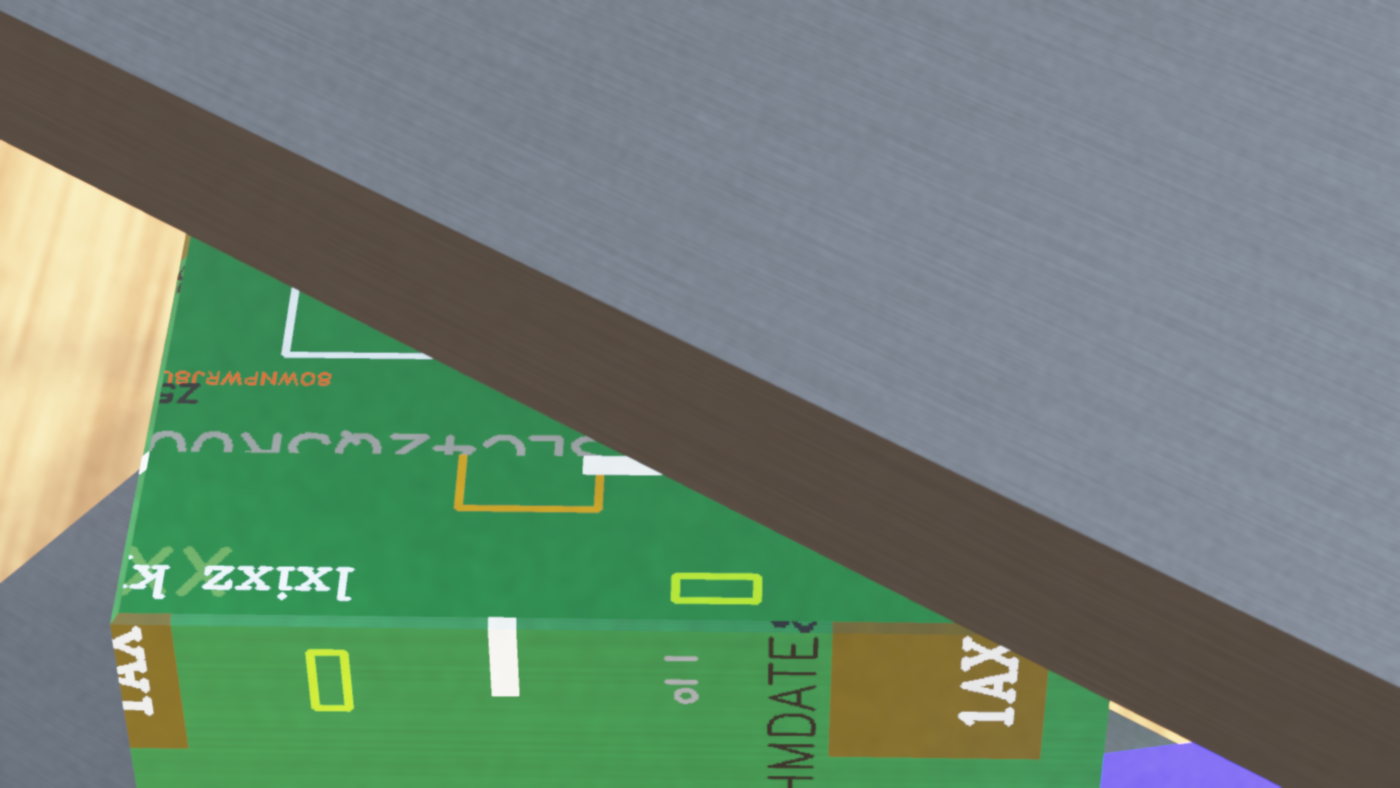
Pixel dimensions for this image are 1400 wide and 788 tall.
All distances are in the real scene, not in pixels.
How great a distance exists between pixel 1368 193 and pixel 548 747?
0.135 m

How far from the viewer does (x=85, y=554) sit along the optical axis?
1.953ft

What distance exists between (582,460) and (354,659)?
0.105 feet

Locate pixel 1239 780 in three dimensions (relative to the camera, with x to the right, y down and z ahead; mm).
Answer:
(77, 55, 507)

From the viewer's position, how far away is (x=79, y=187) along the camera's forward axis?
0.688 metres

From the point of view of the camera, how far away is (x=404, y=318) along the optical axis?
25.8cm

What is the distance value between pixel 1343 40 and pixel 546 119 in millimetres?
59

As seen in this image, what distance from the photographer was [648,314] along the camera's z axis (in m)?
0.241

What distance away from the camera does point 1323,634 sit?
219 millimetres

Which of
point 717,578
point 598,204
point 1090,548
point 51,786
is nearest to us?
point 1090,548

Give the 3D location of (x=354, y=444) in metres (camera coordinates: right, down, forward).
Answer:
(-0.035, 0.005, 0.367)

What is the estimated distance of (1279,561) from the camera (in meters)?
0.224

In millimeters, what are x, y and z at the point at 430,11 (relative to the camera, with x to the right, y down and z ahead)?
(-20, -29, 267)

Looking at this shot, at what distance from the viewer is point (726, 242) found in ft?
0.810

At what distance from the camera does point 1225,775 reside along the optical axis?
0.508 metres

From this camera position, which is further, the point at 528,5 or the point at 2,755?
the point at 2,755

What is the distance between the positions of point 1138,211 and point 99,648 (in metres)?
0.358

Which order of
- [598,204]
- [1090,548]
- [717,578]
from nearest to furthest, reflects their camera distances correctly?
[1090,548]
[598,204]
[717,578]

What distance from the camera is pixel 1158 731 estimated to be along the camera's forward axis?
0.584 metres

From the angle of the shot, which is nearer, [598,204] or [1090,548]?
[1090,548]

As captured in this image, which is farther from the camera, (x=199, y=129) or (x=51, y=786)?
(x=51, y=786)

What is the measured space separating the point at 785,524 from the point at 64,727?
343 mm

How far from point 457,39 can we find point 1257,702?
8.0cm
